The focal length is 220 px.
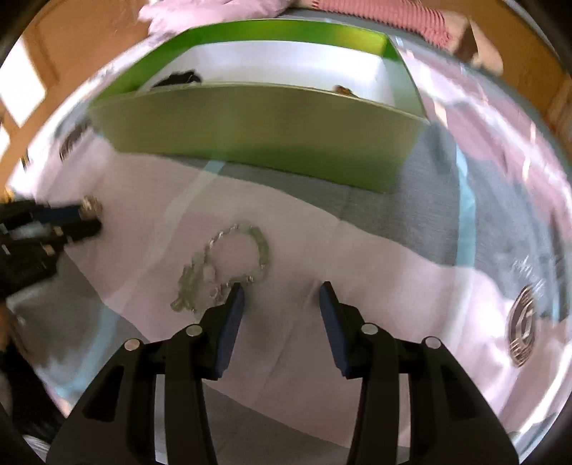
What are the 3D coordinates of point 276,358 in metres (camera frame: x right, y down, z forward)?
(-0.004, 0.070, 0.108)

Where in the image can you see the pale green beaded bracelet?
(228, 264)

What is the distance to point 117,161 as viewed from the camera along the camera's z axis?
0.174 meters

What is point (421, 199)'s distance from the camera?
14.4 centimetres

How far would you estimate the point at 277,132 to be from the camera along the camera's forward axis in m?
0.123

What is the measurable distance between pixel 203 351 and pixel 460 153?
0.248 meters

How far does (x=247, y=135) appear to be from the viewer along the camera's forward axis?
13.1cm

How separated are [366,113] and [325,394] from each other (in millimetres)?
152

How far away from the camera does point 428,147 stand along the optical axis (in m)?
0.165

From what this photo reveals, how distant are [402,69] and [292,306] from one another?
7.54 inches

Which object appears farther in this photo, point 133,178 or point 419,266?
point 133,178

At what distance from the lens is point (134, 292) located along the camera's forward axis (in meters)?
0.123

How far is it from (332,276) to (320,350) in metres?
0.044

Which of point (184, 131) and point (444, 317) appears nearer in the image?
point (444, 317)

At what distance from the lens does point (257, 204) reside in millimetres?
147

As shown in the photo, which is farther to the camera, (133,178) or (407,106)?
(133,178)

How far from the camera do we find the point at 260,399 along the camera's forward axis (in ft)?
0.319

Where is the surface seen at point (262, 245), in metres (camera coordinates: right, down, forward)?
(-0.013, 0.008, 0.135)
